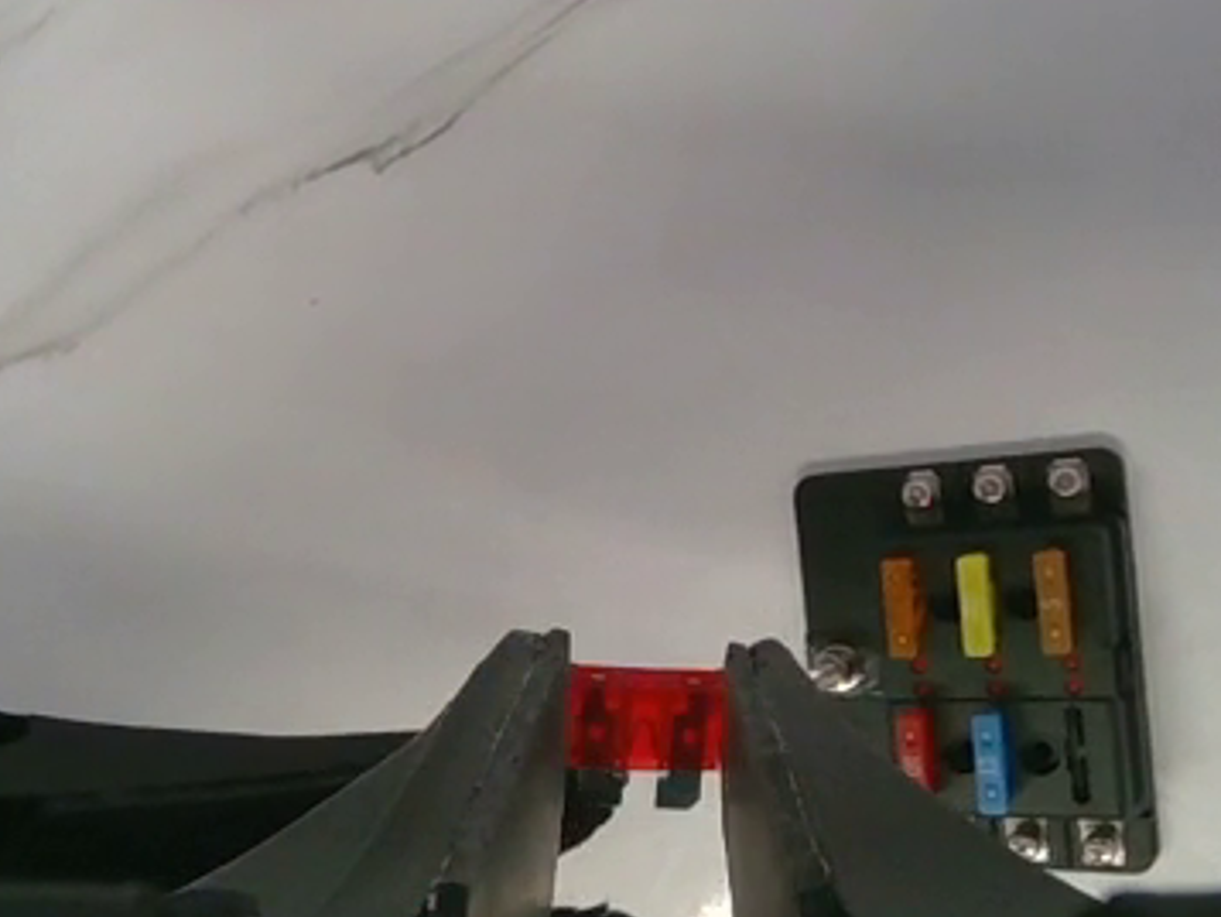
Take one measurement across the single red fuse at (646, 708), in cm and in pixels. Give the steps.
Real size ≈ 1.1 cm
Edge pixels: (645, 771), (648, 668)
Apparent size = sqrt((648 - 645)^2 + (771 - 668)^2) = 103 px
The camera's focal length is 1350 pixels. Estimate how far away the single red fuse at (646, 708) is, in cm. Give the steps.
Distance from the camera = focal length * real size / apparent size = 1350 * 1.1 / 103 = 14.4 cm
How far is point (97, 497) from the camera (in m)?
0.411
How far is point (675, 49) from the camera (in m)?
0.303
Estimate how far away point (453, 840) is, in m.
0.087
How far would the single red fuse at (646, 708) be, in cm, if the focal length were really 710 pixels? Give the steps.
Distance from the camera = focal length * real size / apparent size = 710 * 1.1 / 103 = 7.6 cm
